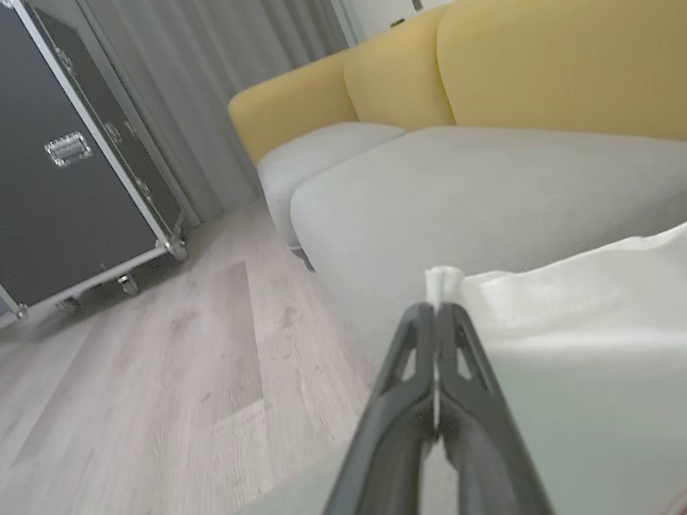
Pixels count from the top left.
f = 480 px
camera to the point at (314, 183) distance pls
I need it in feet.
4.4 feet.
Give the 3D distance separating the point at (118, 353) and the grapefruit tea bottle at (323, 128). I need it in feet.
Grapefruit tea bottle not visible.
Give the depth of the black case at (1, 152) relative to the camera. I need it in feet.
7.2 feet.
